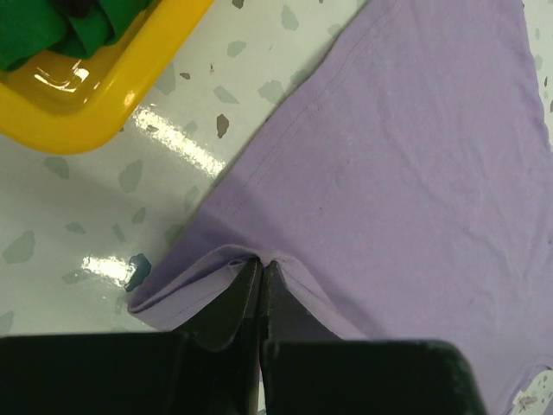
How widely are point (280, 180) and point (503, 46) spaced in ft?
0.821

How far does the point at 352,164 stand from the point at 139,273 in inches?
6.09

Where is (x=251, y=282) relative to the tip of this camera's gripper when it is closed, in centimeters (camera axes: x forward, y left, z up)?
(-3.7, 0.2, 0.1)

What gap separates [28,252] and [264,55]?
0.505 feet

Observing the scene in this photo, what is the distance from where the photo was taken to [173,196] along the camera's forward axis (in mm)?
181

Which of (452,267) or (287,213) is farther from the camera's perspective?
(452,267)

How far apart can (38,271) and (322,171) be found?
6.61 inches

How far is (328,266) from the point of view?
0.829ft

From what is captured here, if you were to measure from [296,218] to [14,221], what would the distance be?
151 mm

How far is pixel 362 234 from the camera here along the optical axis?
10.34 inches

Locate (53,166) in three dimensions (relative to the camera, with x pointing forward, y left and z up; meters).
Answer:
(0.150, 0.103, 0.020)

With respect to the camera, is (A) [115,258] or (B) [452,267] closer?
(A) [115,258]

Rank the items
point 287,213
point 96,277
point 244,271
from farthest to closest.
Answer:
point 287,213 → point 96,277 → point 244,271

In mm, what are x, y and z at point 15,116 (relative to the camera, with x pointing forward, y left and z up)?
(91, 73, 26)

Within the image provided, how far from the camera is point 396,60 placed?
237mm

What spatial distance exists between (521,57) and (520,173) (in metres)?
0.122

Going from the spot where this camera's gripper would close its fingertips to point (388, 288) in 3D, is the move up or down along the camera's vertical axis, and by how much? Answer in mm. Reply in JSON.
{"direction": "down", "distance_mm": 44}

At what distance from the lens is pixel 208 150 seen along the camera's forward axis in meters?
0.184

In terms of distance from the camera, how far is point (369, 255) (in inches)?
10.75

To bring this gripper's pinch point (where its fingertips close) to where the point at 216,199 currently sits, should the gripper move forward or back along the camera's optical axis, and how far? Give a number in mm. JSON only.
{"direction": "forward", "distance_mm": 45}

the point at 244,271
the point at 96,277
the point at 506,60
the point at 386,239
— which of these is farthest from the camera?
the point at 506,60

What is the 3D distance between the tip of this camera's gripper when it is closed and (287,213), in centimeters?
7.7

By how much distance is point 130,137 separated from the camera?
163mm

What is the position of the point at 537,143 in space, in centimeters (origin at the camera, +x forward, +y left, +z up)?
(37.3, -28.6, 7.4)

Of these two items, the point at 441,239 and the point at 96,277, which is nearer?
the point at 96,277

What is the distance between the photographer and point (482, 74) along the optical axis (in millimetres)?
291

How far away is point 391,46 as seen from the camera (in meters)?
0.231
